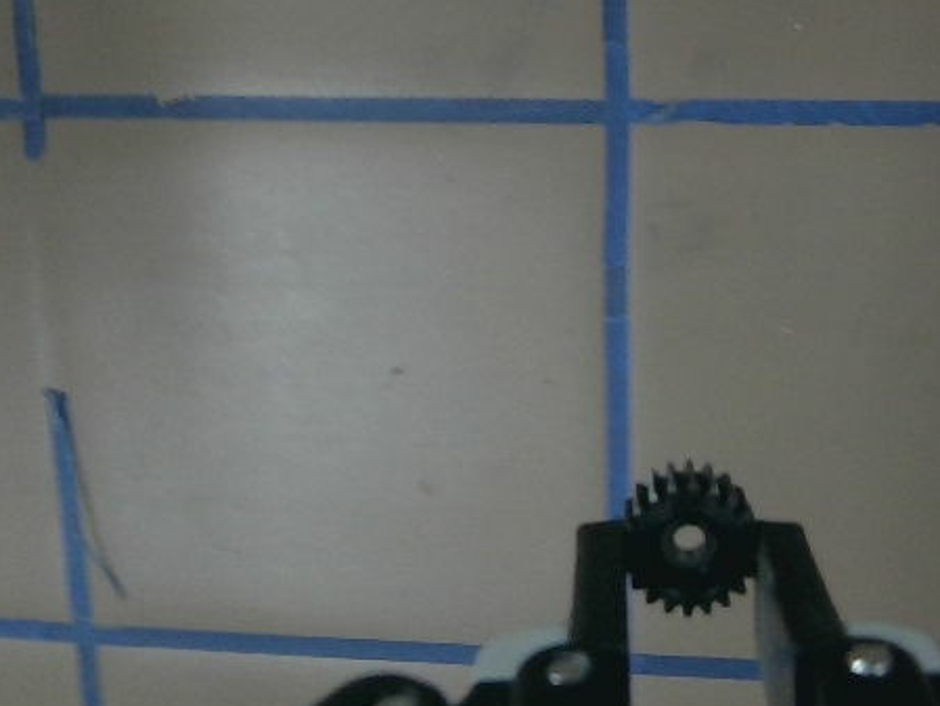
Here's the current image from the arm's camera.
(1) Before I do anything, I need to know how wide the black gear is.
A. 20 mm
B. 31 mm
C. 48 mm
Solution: A
